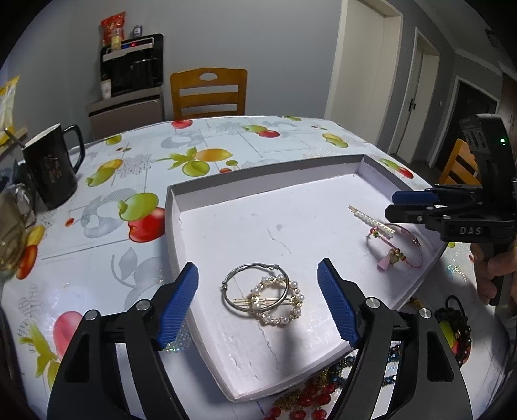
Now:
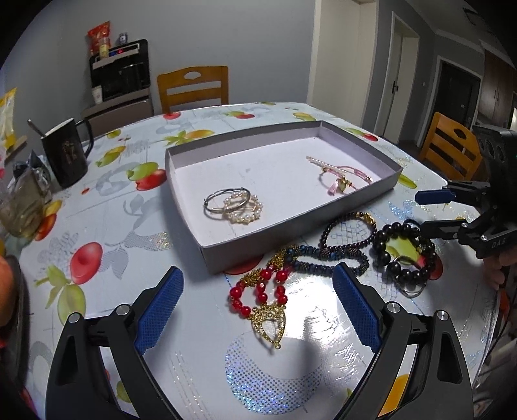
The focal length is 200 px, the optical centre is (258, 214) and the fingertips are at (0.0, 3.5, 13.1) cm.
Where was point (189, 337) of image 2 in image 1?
out of view
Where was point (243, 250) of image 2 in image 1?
[284, 387]
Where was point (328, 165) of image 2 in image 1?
[376, 223]
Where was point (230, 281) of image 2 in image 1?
[263, 409]
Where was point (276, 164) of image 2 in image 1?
[314, 218]
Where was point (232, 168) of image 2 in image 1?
[258, 221]
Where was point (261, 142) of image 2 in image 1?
[293, 180]
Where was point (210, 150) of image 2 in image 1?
[229, 190]
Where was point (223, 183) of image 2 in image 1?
[248, 249]
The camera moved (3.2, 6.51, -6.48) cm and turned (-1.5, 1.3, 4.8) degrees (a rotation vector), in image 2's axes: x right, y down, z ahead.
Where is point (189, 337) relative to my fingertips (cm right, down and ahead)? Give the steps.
Same point in image 1: out of view, so can't triangulate
Estimated depth ≈ 11.4 cm
Right of the camera ≈ -4.8 cm
Down from the camera ≈ 8.7 cm
From the fingertips = (right, down, depth) − fingertips = (-4.8, 8.7, 11.4) − (0.0, 3.5, 13.1) = (-4.8, 5.2, -1.7) cm
Would the fingertips close on that exact spot? no
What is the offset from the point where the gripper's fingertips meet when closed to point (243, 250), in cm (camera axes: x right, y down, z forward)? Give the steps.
Same point in image 1: (284, 387)
Lens distortion: too large to triangulate
Estimated depth ≈ 14.9 cm
Right of the camera = (x − centre x) × depth / focal length = (243 − 258) × 14.9 / 200 = -1.1 cm
Down from the camera = (y − centre y) × depth / focal length = (250 − 214) × 14.9 / 200 = 2.7 cm
From the fingertips = (right, down, depth) − fingertips = (-1.1, 2.7, 14.9) − (0.0, 3.5, 13.1) = (-1.1, -0.8, 1.8) cm
Would the fingertips close on that exact spot? no
